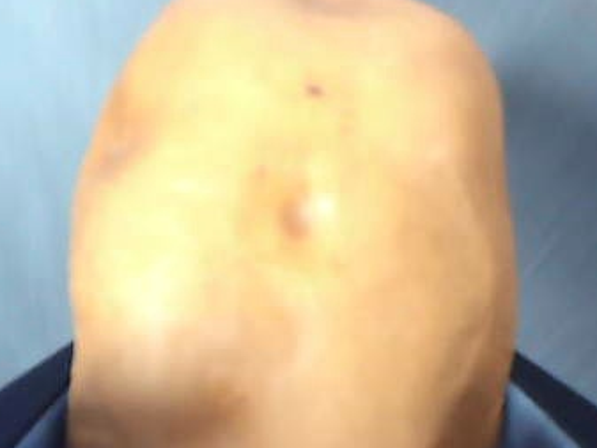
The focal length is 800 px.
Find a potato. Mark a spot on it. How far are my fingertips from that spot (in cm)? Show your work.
Where the fingertips would meet: pixel (297, 345), depth ~ 13.4 cm
Potato: pixel (293, 264), depth ~ 8.7 cm
Ahead = object depth - fingertip depth = 8.7 - 13.4 = -4.7 cm
Right of the fingertips ~ 0.0 cm
Down from the fingertips ~ -1.8 cm
Straight-line distance = sqrt(ahead**2 + right**2 + down**2) = sqrt((-4.7)**2 + 0.0**2 + (-1.8)**2) = 5.0 cm
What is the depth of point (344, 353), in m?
0.09
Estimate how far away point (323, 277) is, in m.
0.09
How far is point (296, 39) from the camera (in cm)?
9.5
